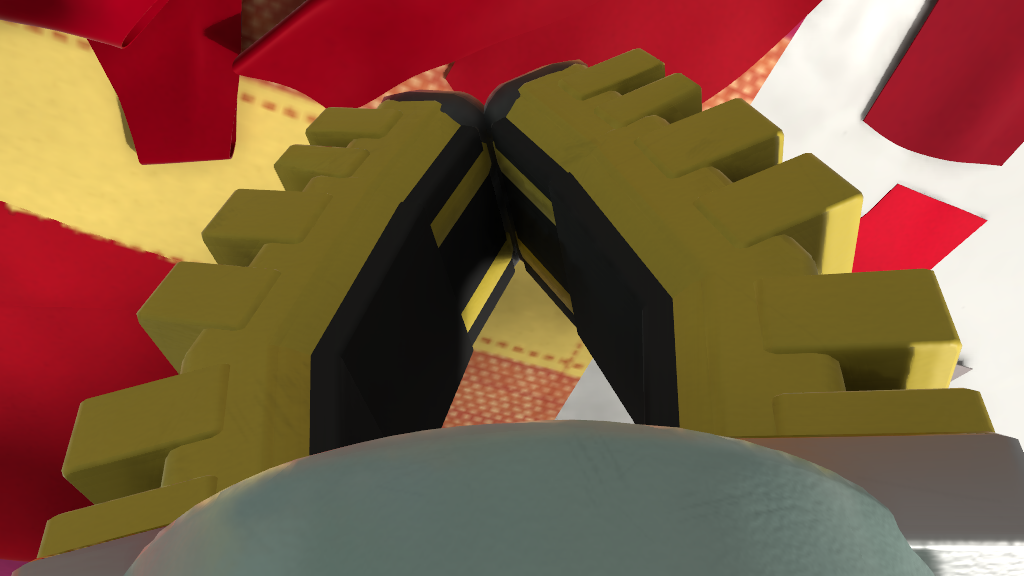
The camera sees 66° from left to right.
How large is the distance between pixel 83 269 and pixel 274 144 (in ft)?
0.271

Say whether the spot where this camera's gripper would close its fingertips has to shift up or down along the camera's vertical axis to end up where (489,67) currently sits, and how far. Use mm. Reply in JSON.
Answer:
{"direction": "up", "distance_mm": 54}

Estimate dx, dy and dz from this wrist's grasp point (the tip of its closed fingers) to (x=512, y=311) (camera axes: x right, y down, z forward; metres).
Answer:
(0.001, 0.021, 0.178)

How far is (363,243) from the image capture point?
0.303ft

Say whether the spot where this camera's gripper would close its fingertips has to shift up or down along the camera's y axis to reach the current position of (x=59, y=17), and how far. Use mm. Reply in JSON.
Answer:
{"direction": "up", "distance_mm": 57}

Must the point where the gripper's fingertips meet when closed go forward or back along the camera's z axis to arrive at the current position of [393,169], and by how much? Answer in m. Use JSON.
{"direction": "back", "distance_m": 0.017}

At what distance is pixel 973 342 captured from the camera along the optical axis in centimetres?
33.1

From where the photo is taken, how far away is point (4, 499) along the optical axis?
0.322 metres

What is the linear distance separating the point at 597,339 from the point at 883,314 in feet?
0.136

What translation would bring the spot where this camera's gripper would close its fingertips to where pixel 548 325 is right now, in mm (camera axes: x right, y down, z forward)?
(15, 27, 183)

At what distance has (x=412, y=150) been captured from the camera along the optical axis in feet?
0.337

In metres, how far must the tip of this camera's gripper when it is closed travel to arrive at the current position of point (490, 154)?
0.008

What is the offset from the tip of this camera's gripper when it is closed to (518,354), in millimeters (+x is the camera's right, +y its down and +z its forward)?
(4, 39, 191)

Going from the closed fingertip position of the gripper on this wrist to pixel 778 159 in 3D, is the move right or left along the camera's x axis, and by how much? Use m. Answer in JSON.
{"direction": "right", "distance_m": 0.032}

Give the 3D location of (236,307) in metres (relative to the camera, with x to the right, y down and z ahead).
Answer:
(-0.030, 0.002, 0.085)

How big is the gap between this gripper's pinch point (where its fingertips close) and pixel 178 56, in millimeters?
152

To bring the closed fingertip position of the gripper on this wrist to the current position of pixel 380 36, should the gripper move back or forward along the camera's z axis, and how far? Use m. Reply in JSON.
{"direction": "forward", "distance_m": 0.105}

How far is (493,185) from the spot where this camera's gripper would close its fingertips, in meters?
0.003

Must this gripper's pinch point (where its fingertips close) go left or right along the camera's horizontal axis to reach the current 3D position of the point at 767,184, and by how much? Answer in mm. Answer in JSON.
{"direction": "right", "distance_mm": 28}

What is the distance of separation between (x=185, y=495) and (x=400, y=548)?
35 millimetres
